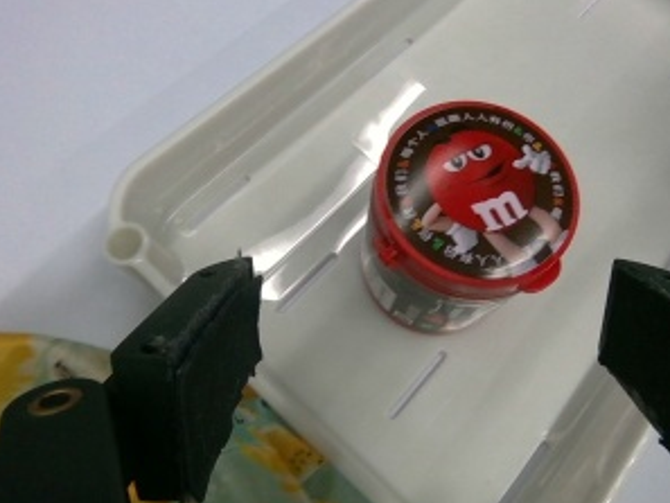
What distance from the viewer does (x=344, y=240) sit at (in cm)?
22.7

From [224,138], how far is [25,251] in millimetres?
100

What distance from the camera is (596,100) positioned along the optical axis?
9.83 inches

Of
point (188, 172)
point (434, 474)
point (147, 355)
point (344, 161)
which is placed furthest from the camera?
point (344, 161)

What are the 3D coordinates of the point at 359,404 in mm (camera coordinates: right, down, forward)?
(11, 64, 202)

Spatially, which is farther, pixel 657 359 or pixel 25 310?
pixel 25 310

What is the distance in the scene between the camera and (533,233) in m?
0.143

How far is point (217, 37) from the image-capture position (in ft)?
0.878

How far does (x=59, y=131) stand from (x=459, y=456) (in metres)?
0.237

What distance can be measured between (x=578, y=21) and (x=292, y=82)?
0.562ft

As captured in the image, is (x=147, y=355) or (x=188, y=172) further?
(x=188, y=172)

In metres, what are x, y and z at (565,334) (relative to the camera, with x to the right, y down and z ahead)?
(0.103, 0.038, 0.209)

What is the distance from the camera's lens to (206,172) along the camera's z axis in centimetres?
22.8

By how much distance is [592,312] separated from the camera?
0.212m

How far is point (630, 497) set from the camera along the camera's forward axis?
0.619 ft

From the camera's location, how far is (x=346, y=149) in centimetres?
24.2

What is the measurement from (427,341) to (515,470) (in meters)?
0.063

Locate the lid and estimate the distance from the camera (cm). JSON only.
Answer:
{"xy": [479, 197], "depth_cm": 14.6}
